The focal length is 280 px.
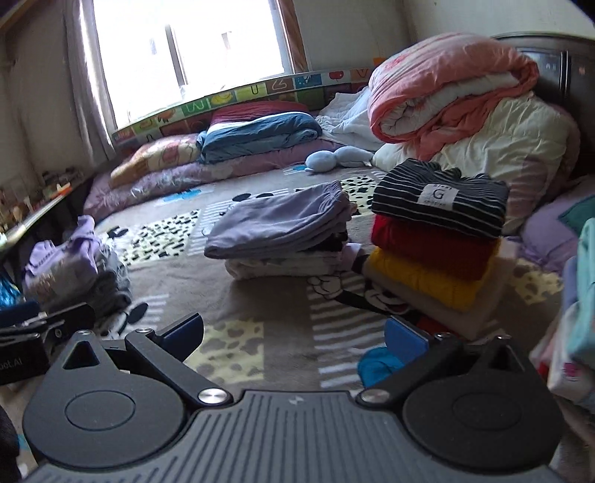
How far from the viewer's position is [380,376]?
33.1 cm

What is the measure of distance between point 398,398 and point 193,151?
54.31 inches

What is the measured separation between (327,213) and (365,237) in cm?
18.0

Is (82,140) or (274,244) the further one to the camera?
(82,140)

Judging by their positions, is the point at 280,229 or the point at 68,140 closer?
the point at 280,229

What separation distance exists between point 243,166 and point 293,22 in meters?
0.995

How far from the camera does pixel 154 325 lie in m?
0.486

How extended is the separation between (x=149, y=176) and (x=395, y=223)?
1266 millimetres

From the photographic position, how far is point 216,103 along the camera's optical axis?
4.596ft

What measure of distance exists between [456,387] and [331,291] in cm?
43.4

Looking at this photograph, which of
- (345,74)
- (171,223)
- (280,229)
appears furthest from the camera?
(345,74)

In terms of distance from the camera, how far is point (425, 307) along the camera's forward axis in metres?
0.381

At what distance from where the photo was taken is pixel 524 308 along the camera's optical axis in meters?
0.340

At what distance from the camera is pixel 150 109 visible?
143.9 centimetres

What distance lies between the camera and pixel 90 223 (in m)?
0.556

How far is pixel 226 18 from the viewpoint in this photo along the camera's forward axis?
121.4cm

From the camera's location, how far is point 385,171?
903 mm

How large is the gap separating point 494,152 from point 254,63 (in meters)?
1.470

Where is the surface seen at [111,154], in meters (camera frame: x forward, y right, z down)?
(1.417, -1.177, -0.622)

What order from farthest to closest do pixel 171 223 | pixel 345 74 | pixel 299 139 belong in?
pixel 345 74, pixel 299 139, pixel 171 223

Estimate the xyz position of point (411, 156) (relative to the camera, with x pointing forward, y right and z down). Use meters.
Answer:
(0.745, 0.349, -0.285)

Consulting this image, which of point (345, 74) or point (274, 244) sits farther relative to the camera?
point (345, 74)

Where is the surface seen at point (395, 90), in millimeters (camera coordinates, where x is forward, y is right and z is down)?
(666, 290, -465)
